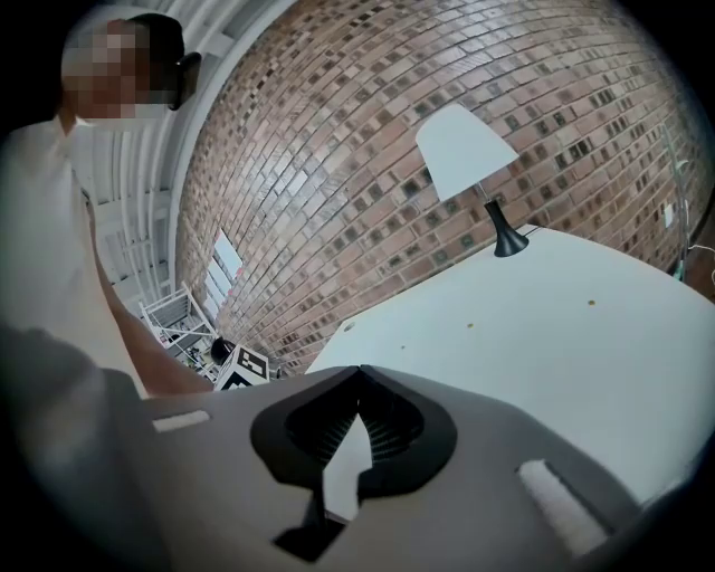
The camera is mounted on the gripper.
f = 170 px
Input: Find the distance between the white shade located at (463, 151) and the camera. A rough figure will do.
Output: 0.25 m
Input: the spot at pixel (430, 171) or the brick wall located at (368, 168) nearer to camera
Output: the spot at pixel (430, 171)
Input: distance from camera to the spot at pixel (368, 126)? A rough figure will do.
Output: 0.44 m
Input: Estimate how far from the lens the spot at pixel (276, 265) is. A rough figure will do.
Output: 0.82 m
Input: Please tell me whether the spot at pixel (406, 266) or the spot at pixel (343, 317) is farther from the camera.
Output: the spot at pixel (343, 317)
Input: Camera distance of the spot at pixel (515, 268)? A rough figure will do.
Output: 0.28 m
Input: How far does the spot at pixel (459, 227) lie from the point of view of this shot? A rough figure will do.
Output: 0.47 m
Input: How far is the brick wall located at (368, 168) located from the white shade located at (463, 151)? A rough figure will do.
Output: 0.33 m
